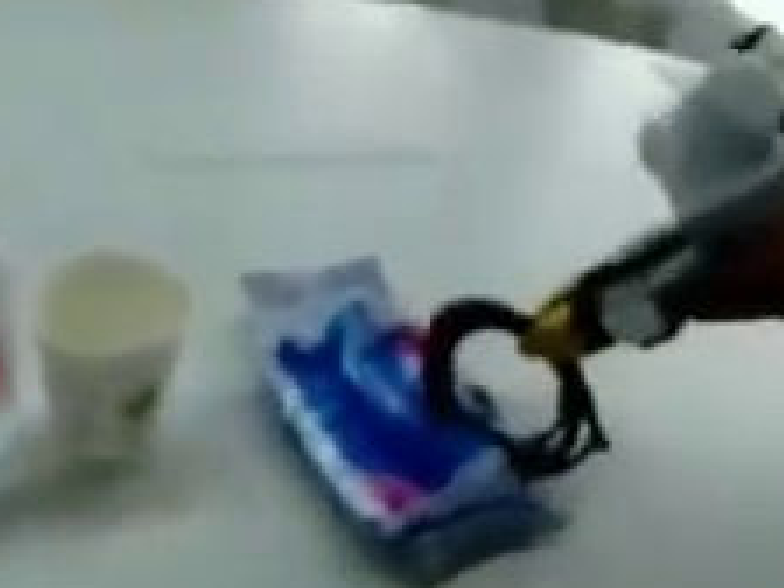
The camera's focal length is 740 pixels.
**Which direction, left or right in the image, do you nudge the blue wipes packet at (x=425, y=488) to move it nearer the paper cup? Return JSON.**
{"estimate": "left"}

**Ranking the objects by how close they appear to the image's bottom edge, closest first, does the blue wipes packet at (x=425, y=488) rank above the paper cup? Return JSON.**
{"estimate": "yes"}

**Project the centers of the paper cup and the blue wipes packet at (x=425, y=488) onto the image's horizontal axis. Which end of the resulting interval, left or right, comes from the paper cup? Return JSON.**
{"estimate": "left"}

